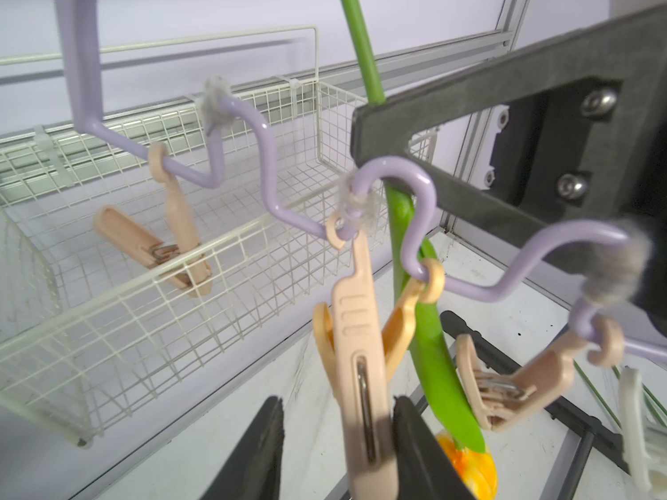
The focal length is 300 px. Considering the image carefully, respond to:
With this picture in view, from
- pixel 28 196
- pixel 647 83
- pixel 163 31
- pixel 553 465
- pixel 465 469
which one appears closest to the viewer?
pixel 647 83

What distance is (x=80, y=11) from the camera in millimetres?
75

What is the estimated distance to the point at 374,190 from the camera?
0.090 metres

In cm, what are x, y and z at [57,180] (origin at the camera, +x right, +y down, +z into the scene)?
(-18.6, -4.4, 20.6)

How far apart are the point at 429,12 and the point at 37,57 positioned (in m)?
0.419

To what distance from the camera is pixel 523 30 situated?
0.504 m

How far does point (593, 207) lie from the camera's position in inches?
3.29

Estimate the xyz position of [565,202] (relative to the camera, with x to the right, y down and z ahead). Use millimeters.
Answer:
(70, -14, 88)

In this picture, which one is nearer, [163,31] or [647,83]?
[647,83]

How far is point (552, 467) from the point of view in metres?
0.408

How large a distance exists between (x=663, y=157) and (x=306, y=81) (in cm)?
27.3

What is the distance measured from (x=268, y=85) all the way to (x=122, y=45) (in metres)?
0.114

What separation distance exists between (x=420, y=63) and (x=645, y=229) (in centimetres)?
40.6

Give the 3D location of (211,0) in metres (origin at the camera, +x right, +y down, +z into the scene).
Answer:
(-0.095, -0.183, 0.232)

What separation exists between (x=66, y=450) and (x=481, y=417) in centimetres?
47.4

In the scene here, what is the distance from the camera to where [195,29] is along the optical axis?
0.235m

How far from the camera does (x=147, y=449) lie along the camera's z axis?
431mm

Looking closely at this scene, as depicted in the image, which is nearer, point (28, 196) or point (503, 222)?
point (503, 222)

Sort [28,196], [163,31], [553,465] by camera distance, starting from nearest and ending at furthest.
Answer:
[28,196], [163,31], [553,465]

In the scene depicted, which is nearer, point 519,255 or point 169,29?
point 519,255

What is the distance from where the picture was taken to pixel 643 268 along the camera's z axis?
0.077 m

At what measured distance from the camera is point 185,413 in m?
0.467

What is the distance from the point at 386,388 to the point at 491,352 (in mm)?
502
